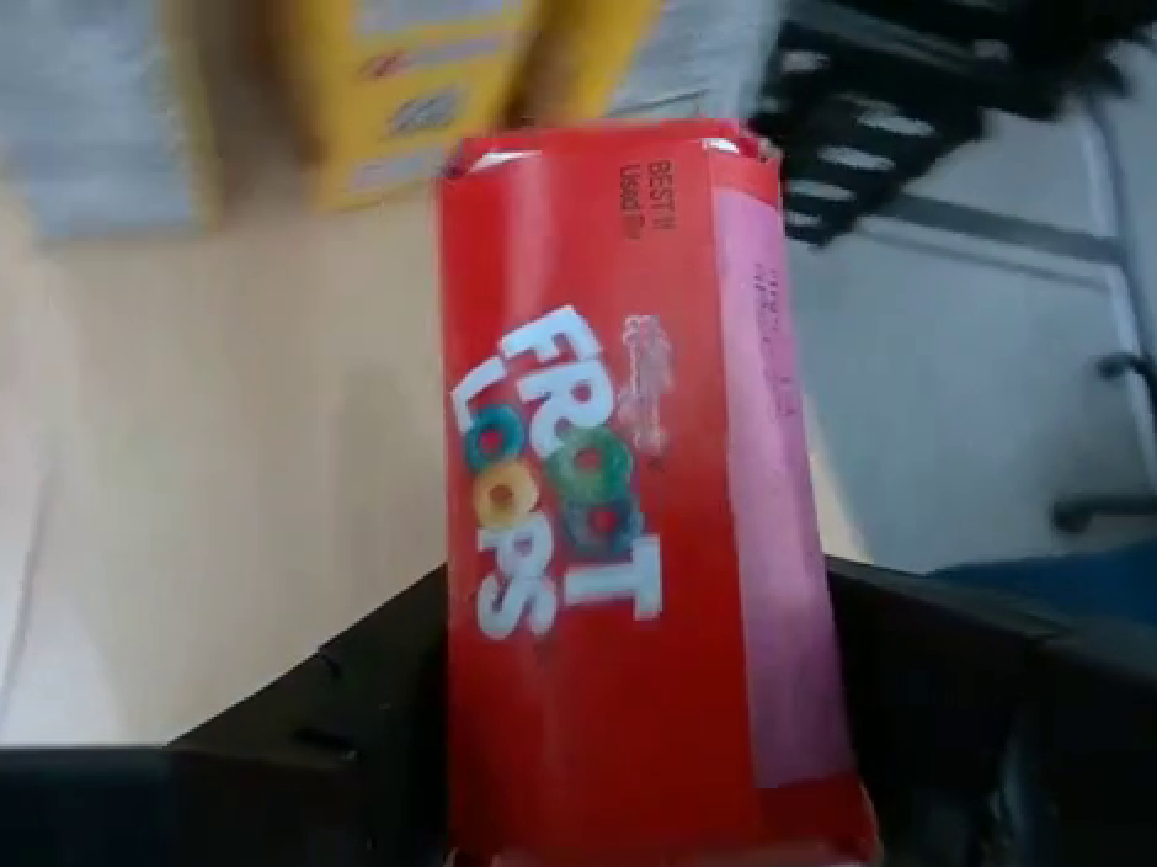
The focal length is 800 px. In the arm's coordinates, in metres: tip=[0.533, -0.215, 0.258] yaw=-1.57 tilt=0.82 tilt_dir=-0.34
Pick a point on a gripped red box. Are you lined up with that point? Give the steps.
Gripped red box: at (631, 469)
Where the gripper would land, going straight down: (622, 589)
Error right in the picture ≈ -0.014 m
Error up in the picture ≈ 0.003 m
Picture right, in the arm's axes = (cos(yaw), sin(yaw)) = (cos(-1.57), sin(-1.57)) = (0.001, -1.000)
Picture up, in the arm's axes = (-sin(yaw), cos(yaw)) = (1.000, 0.001)
Move = error right · picture right + error up · picture up = -0.014 · (0.001, -1.000) + 0.003 · (1.000, 0.001) = (0.003, 0.014) m
Target = tip + move = (0.533, -0.215) + (0.003, 0.014) = (0.536, -0.201) m
Length of the move = √(0.003² + 0.014²) = 0.014 m
Lined up (within 0.02 m)? 0.014 < 0.02, so yes
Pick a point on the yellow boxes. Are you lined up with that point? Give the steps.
Yellow boxes: at (419, 89)
Where the gripper would land, going straight down: (622, 589)
Error right in the picture ≈ -0.029 m
Error up in the picture ≈ 0.120 m
Picture right, in the arm's axes = (cos(yaw), sin(yaw)) = (cos(-1.57), sin(-1.57)) = (0.001, -1.000)
Picture up, in the arm's axes = (-sin(yaw), cos(yaw)) = (1.000, 0.001)
Move = error right · picture right + error up · picture up = -0.029 · (0.001, -1.000) + 0.120 · (1.000, 0.001) = (0.120, 0.029) m
Target = tip + move = (0.533, -0.215) + (0.120, 0.029) = (0.653, -0.186) m
Length of the move = √(0.120² + 0.029²) = 0.123 m
Lined up (within 0.02 m)? 0.123 ≥ 0.02, so no
